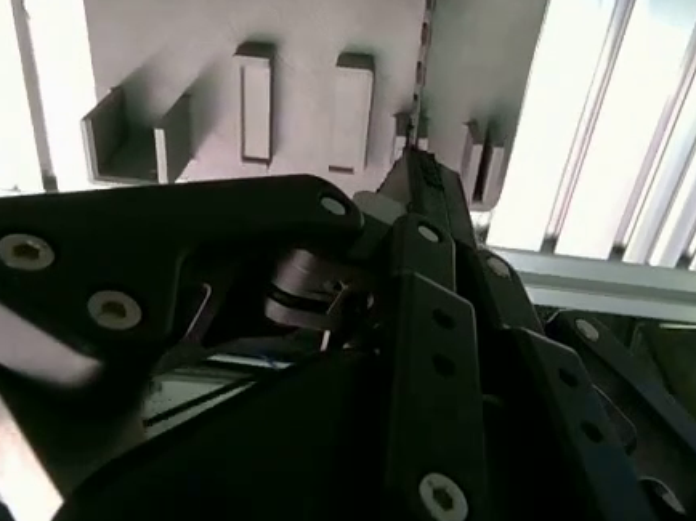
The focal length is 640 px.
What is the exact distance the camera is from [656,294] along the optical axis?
368mm

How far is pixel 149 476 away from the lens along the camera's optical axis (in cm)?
6.4

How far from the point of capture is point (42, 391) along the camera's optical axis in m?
0.076

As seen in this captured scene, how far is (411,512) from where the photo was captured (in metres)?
0.064

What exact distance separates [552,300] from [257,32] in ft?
0.732

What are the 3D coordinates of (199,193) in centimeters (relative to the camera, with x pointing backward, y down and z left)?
(-10.3, -1.1, 2.4)

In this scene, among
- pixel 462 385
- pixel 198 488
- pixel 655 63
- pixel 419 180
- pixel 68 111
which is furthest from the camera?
pixel 68 111

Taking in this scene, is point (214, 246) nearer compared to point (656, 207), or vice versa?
point (214, 246)

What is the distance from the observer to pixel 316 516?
0.221ft

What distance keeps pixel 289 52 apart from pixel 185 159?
0.075 metres

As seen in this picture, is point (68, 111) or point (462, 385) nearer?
point (462, 385)

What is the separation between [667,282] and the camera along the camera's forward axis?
1.183 ft

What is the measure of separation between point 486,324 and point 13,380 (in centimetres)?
7.4

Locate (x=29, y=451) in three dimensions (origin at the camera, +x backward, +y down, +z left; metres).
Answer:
(-0.071, 0.021, 0.035)

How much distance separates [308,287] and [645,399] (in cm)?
6.2

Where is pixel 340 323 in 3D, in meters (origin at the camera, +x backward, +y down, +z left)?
(-0.116, 0.011, 0.001)

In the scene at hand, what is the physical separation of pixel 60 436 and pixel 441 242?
7.6 centimetres

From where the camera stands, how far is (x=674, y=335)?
1246 mm

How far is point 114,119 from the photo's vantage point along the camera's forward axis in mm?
307

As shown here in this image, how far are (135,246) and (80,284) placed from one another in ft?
0.036

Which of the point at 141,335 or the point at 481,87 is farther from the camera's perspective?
the point at 481,87

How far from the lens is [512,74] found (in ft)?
0.962

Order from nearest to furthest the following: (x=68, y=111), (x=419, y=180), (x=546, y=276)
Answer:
(x=419, y=180), (x=68, y=111), (x=546, y=276)
